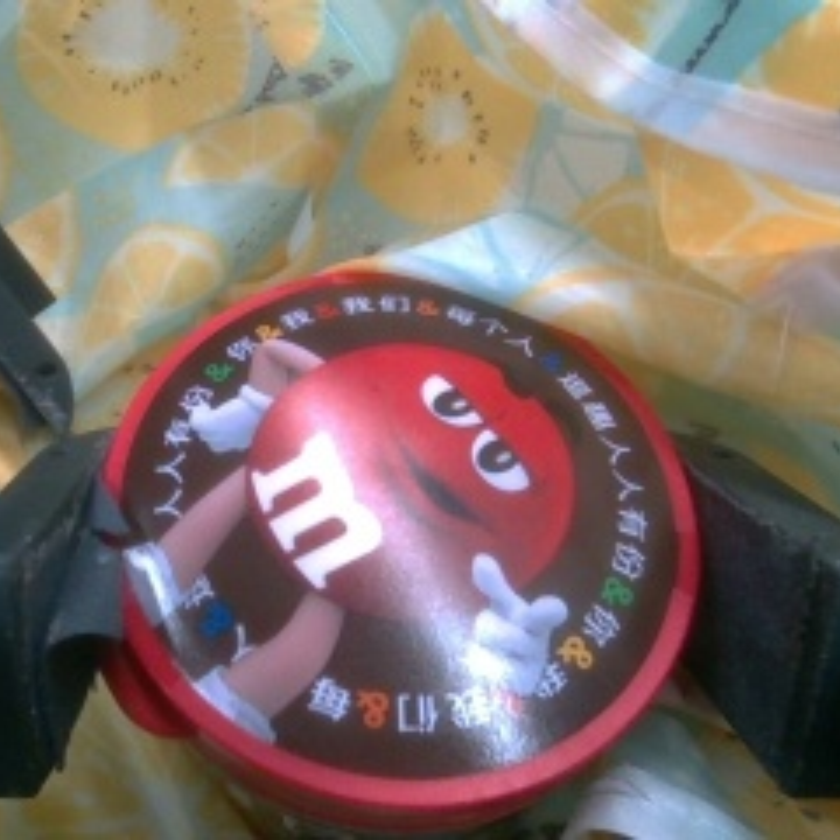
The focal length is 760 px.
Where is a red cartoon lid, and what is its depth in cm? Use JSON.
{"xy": [397, 474], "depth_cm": 8.1}
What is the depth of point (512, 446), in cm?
8.4
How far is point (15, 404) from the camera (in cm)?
12.7
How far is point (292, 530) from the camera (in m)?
0.08
